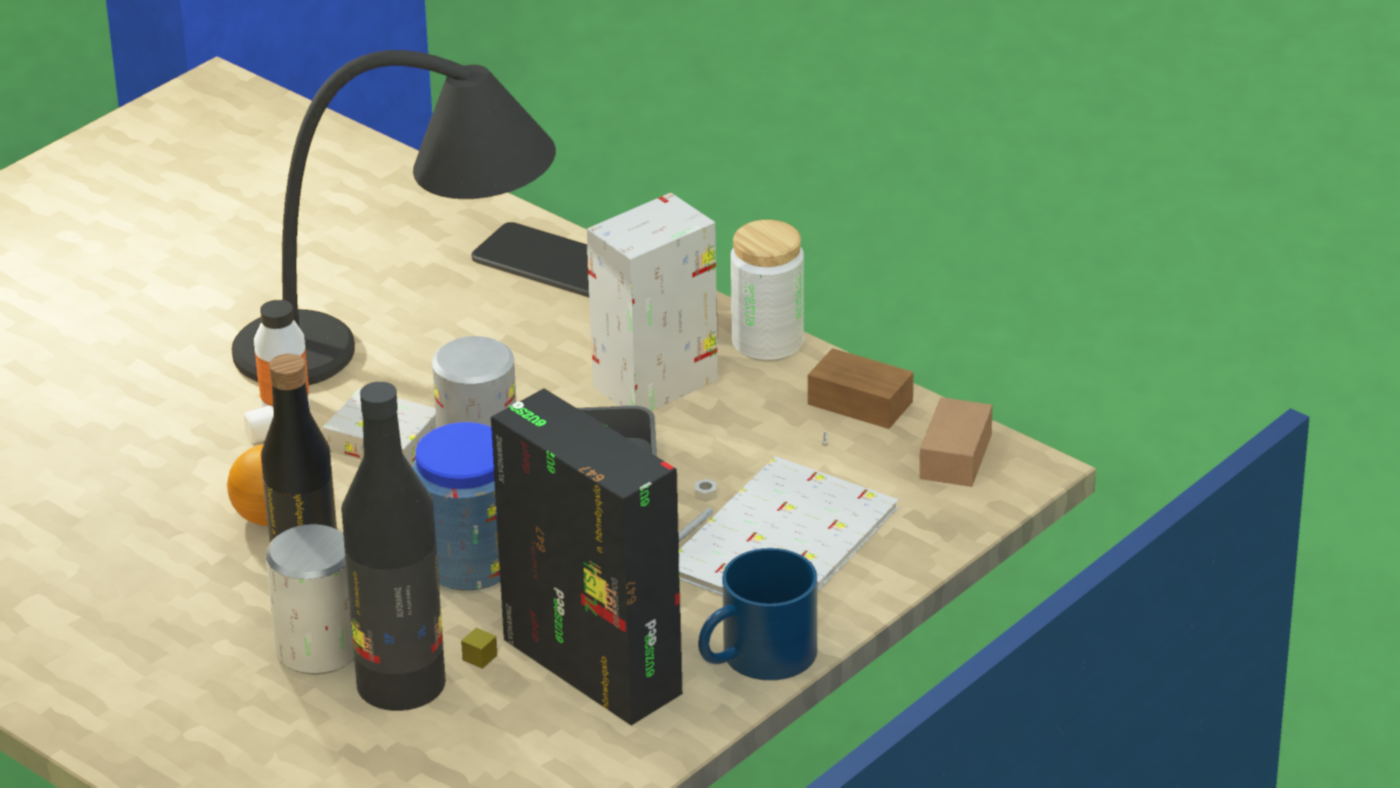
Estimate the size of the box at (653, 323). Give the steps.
Real span ≈ 19.3 cm
Endpoints: (649, 202), (657, 407)
Span in pixels = √((657 - 649)² + (407 - 202)²) = 205 px
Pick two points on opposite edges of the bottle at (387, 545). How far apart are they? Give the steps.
Real span ≈ 7.5 cm
Endpoints: (344, 549), (435, 542)
Span in pixels = √((435 - 344)² + (549 - 542)²) = 91 px
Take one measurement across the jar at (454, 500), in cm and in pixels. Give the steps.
Real span ≈ 14.4 cm
Endpoints: (450, 424), (460, 589)
Span in pixels = √((460 - 450)² + (589 - 424)²) = 165 px
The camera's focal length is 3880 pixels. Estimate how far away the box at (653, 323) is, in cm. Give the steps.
Distance = focal length × real span / span in pixels = 3880 × 19.3 / 205 = 365.3 cm
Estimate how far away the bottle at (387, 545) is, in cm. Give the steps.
Distance = focal length × real span / span in pixels = 3880 × 7.5 / 91 = 319.8 cm
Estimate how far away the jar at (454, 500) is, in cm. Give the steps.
Distance = focal length × real span / span in pixels = 3880 × 14.4 / 165 = 338.6 cm
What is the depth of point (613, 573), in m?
3.157
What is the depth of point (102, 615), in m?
3.371
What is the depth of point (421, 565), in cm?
318.4
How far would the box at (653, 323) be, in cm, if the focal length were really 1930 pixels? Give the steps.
Distance = focal length × real span / span in pixels = 1930 × 19.3 / 205 = 181.7 cm
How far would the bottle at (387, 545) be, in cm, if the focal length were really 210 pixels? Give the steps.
Distance = focal length × real span / span in pixels = 210 × 7.5 / 91 = 17.3 cm
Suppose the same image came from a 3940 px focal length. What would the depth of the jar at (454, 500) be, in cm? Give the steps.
Distance = focal length × real span / span in pixels = 3940 × 14.4 / 165 = 343.9 cm
